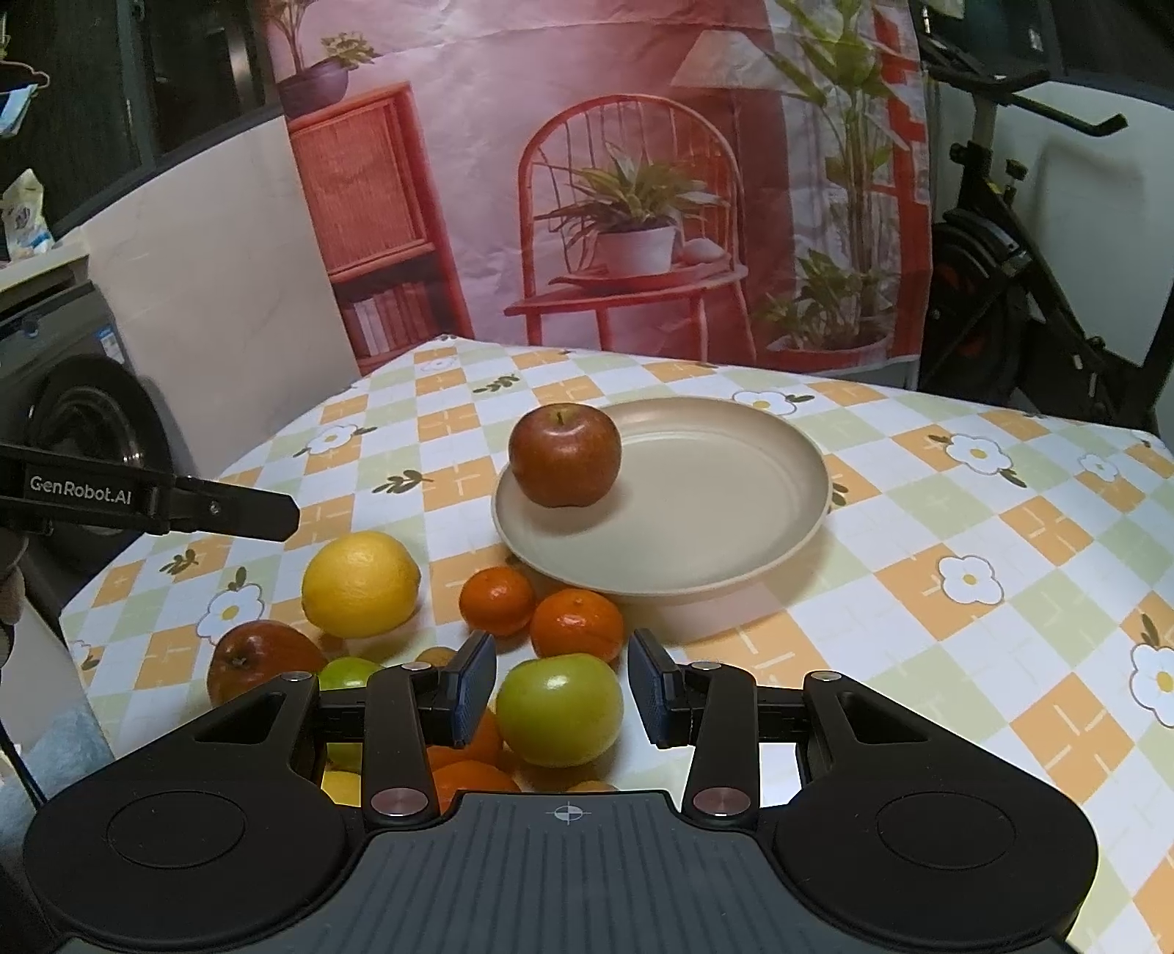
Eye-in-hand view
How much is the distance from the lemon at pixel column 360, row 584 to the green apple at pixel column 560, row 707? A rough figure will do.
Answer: 12cm
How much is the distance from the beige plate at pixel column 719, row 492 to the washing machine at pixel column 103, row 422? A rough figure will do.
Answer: 128cm
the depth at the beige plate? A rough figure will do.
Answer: 32cm
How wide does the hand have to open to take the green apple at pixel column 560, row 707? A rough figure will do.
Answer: 5cm
